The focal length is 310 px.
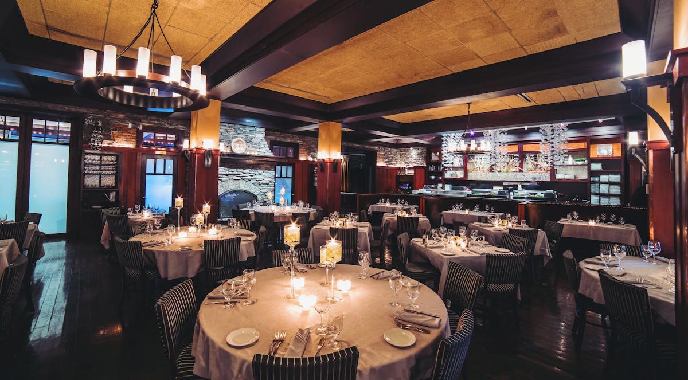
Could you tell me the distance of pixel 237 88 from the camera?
577 centimetres

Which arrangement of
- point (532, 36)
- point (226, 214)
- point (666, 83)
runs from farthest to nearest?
point (226, 214) > point (532, 36) > point (666, 83)

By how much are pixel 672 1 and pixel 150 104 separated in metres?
5.36

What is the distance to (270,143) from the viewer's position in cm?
1134

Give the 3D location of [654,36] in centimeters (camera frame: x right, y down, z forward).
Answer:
(340, -168, 340)

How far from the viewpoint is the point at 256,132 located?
35.8 ft

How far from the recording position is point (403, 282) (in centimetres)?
226

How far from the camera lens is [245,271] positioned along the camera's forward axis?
2277 millimetres

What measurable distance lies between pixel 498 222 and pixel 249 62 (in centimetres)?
578

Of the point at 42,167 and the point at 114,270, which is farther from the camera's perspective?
the point at 42,167

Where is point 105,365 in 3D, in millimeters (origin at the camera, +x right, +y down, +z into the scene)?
(-2084, 1535, 2711)

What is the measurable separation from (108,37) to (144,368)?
4.60 m

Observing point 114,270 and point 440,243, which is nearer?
point 440,243

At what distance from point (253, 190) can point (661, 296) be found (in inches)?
404

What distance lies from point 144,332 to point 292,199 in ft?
28.9

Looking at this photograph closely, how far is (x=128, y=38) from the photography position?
15.2 ft

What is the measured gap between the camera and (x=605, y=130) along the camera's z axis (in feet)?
30.5

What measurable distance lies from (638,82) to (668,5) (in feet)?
4.95

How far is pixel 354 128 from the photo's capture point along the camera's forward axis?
1010 cm

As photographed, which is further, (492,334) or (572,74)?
(572,74)

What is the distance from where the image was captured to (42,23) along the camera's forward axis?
13.8 ft

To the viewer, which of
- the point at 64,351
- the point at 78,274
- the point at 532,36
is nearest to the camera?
the point at 64,351

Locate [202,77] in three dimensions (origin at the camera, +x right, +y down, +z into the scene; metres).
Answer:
(-1.73, -1.37, 3.78)
